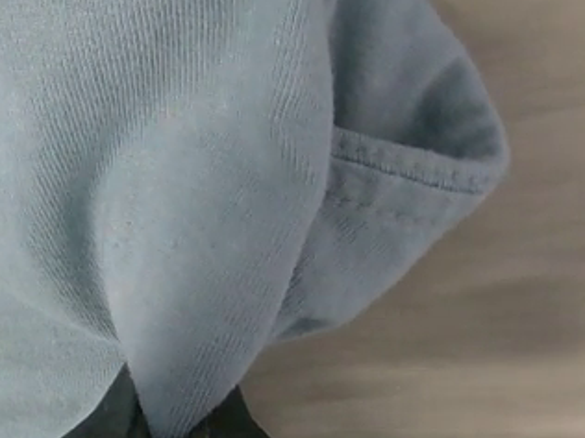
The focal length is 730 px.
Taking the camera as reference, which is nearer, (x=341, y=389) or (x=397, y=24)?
(x=397, y=24)

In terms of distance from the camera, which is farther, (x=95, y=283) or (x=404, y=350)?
(x=404, y=350)

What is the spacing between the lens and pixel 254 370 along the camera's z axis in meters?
0.159

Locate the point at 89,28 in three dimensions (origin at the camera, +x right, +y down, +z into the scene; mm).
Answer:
(-33, -31, 117)

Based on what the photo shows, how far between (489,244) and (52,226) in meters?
0.082

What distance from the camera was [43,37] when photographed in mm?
120

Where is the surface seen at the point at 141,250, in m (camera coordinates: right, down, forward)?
(-0.025, 0.005, 0.120)

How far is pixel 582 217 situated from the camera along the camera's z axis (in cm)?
13.9

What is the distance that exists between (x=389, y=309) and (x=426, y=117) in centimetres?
4.2

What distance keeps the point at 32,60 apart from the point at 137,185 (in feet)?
0.092

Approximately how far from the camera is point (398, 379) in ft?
0.512

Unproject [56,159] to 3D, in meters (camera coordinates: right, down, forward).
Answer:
(-0.042, -0.011, 0.126)

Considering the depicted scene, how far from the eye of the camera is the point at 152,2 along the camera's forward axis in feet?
0.373

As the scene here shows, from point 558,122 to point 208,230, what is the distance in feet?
0.213

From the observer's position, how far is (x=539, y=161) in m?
0.136

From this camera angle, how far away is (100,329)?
138mm

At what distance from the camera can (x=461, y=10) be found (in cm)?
12.8

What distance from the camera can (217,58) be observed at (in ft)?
0.375

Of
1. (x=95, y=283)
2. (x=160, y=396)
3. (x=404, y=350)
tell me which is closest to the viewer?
(x=160, y=396)

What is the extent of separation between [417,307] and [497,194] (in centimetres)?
2.7

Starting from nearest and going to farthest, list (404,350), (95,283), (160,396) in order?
(160,396)
(95,283)
(404,350)

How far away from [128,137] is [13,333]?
0.055 meters

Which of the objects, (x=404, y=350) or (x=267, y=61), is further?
(x=404, y=350)
